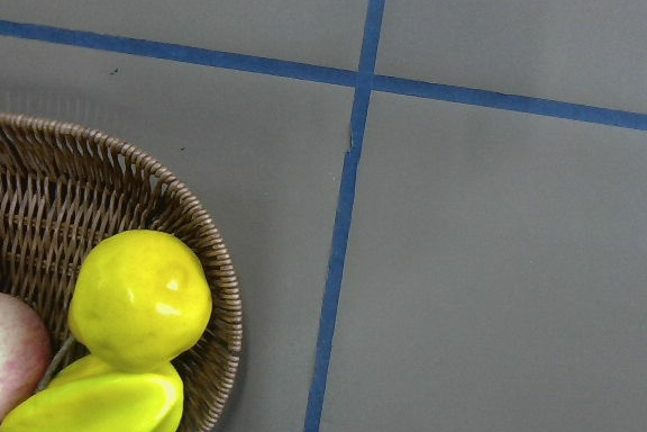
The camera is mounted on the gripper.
(1) Any idea how wide the yellow-green fruit near (x=140, y=307) is (cm)?
Solution: 7.2
(2) Is the round wicker basket near (x=65, y=185) nearer to the camera than the yellow-green fruit near (x=140, y=307), or the other way round?
Solution: yellow-green fruit
